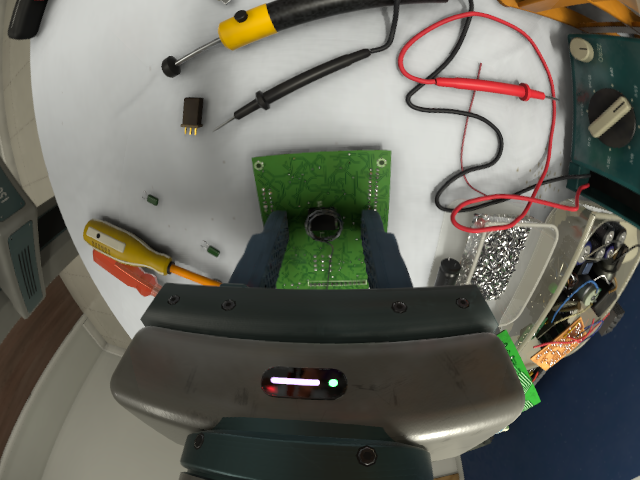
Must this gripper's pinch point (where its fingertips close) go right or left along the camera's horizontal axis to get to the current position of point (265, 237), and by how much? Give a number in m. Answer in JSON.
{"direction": "left", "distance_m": 0.031}

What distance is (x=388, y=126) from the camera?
0.144 metres

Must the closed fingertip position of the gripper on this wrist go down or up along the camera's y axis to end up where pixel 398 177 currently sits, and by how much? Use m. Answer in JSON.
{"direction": "up", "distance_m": 0.031}

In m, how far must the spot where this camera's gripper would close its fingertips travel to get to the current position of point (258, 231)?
0.055

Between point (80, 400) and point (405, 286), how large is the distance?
290.0 cm

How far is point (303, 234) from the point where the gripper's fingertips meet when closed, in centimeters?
1.8

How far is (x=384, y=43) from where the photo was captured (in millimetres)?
117

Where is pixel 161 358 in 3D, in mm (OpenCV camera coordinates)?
(-42, 31, 54)

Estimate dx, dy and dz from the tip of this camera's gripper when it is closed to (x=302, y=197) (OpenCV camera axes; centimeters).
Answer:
(-1.4, -1.6, -0.4)

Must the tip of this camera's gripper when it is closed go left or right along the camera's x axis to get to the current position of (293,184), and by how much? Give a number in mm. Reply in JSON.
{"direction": "left", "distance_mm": 19}

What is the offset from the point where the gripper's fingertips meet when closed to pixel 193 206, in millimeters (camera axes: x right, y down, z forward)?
(-100, -15, 15)

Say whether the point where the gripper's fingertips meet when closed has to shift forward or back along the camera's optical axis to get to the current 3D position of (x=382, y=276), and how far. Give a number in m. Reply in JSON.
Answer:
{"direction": "back", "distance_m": 0.062}

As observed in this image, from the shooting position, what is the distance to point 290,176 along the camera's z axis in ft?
0.499

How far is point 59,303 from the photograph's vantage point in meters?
1.360

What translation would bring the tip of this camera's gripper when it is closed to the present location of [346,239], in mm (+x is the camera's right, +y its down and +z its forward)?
(15, 10, 10)

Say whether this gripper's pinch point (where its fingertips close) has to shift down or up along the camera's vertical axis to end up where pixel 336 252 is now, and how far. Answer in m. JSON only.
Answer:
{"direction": "down", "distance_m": 0.019}

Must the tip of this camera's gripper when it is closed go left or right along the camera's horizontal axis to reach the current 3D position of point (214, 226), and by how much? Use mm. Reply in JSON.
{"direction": "left", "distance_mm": 85}

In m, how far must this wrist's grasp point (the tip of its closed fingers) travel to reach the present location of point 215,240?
0.093

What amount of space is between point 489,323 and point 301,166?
12.6cm

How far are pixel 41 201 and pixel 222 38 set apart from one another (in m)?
2.141
